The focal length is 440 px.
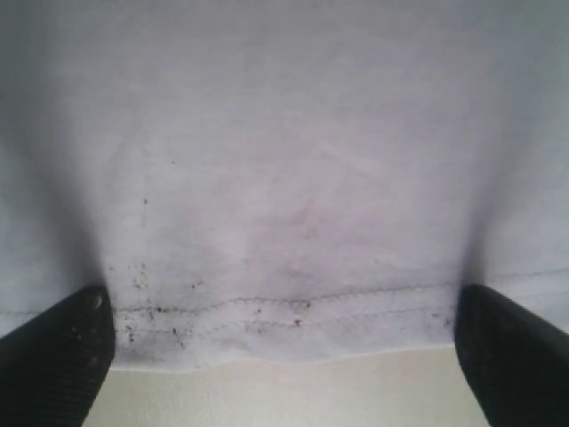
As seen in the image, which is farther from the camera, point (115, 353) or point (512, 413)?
point (115, 353)

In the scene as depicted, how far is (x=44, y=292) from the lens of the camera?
0.379ft

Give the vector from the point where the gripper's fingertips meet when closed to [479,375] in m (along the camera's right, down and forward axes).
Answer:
(0.049, 0.012, -0.011)

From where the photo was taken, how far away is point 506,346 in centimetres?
9.8

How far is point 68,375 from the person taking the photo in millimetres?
98

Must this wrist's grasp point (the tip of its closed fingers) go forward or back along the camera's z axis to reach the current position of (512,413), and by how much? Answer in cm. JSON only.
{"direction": "back", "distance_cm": 2.4}

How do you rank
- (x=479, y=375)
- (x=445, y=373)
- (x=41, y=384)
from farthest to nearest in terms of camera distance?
(x=445, y=373) → (x=479, y=375) → (x=41, y=384)

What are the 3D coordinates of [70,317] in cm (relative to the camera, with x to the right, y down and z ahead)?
(-4.7, 2.7, 9.8)

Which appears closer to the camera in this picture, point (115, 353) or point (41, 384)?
point (41, 384)

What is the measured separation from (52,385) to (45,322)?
0.013 metres

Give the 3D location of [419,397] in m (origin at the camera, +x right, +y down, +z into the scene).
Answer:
(0.046, 0.067, 0.149)

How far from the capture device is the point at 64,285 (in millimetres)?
116

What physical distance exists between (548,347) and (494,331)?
1.7 centimetres

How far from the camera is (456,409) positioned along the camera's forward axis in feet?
0.497

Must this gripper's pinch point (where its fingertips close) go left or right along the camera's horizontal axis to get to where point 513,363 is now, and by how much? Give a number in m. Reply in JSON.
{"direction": "right", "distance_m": 0.050}

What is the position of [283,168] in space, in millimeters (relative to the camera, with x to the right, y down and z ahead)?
(0, -7, 111)

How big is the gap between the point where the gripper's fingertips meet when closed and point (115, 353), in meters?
0.048

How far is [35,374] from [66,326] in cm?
1.3

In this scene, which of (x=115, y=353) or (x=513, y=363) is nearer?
(x=513, y=363)

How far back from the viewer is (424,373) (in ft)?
0.478

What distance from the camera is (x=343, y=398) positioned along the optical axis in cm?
14.7

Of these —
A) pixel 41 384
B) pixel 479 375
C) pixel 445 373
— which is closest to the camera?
pixel 41 384

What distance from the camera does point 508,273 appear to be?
0.404ft

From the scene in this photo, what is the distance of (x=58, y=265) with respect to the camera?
11.4 cm
